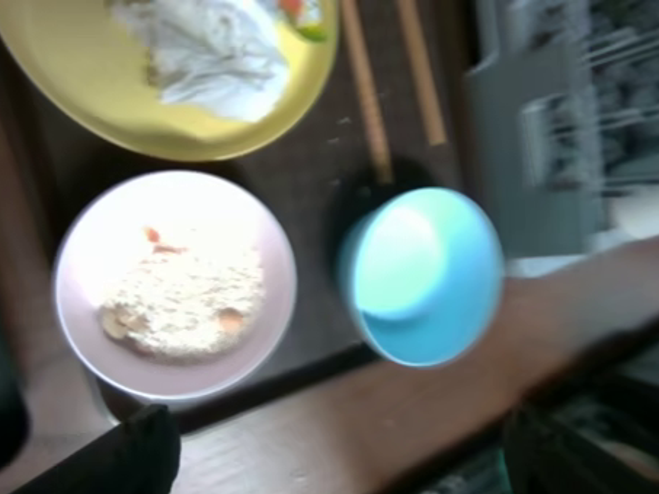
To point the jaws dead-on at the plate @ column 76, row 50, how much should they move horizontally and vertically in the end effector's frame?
Left by 14.0 cm and up by 6.4 cm
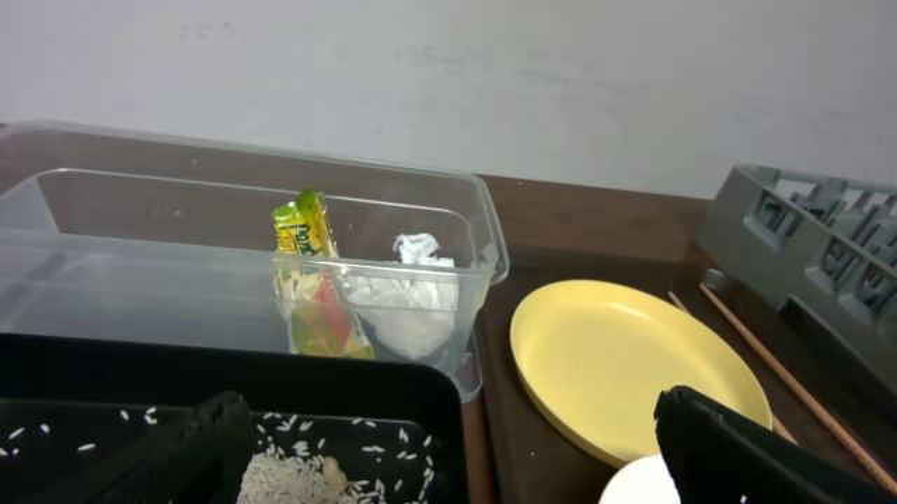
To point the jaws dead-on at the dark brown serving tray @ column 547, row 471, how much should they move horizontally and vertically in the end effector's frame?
Right by 5.6 cm and down by 15.8 cm
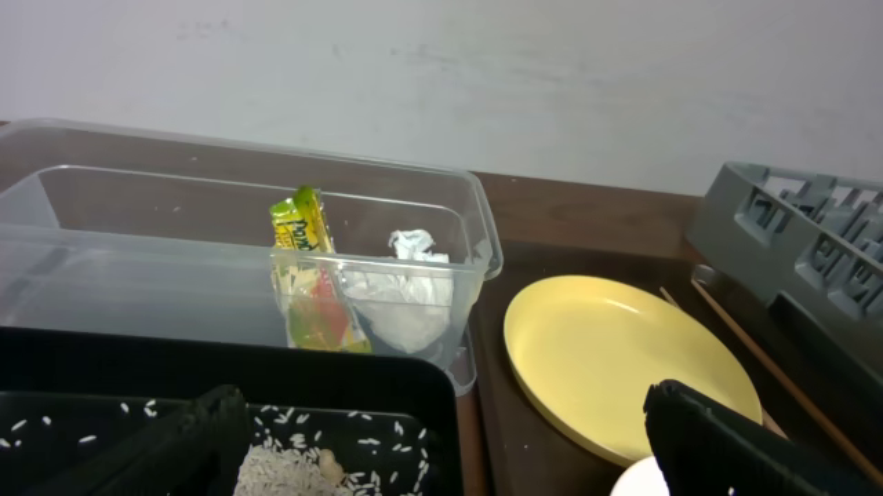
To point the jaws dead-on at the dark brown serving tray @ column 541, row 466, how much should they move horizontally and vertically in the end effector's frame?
Right by 5.8 cm and down by 15.9 cm
